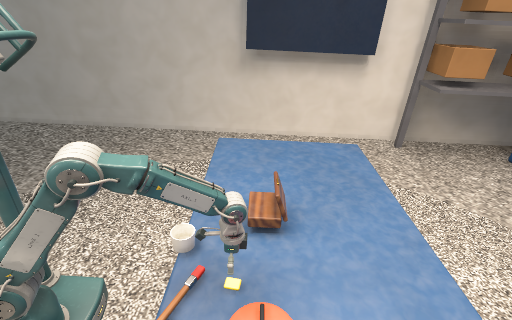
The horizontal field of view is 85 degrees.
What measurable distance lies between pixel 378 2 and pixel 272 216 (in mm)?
3228

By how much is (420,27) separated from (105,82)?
13.789ft

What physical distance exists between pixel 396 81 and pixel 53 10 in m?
4.514

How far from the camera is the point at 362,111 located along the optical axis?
4.009 m

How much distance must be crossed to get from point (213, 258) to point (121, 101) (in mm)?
3719

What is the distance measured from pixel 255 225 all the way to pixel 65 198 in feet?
2.190

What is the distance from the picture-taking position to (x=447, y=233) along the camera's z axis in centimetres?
240.8

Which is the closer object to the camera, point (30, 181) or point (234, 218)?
point (234, 218)

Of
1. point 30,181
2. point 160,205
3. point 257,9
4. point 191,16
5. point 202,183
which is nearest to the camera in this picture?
point 202,183

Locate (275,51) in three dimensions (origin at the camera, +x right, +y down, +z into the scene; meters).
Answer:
(0.255, -1.418, 3.657)

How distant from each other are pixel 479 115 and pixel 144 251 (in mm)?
4648

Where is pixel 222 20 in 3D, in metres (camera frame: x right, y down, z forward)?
(-0.419, -1.745, 3.501)

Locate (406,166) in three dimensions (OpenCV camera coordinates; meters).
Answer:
(1.867, 0.081, 3.473)

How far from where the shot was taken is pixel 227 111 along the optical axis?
13.289 ft

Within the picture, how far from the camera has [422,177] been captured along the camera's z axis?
324.7 centimetres

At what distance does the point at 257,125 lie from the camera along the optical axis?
163.04 inches

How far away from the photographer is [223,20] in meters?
3.500

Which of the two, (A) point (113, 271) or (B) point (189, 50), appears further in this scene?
(B) point (189, 50)

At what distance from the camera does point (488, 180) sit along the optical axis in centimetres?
325.4

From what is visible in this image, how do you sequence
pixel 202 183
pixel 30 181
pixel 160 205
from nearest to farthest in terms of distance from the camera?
pixel 202 183, pixel 160 205, pixel 30 181

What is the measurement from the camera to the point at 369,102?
12.947 ft

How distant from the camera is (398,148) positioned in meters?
3.945

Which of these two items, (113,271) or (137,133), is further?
(137,133)
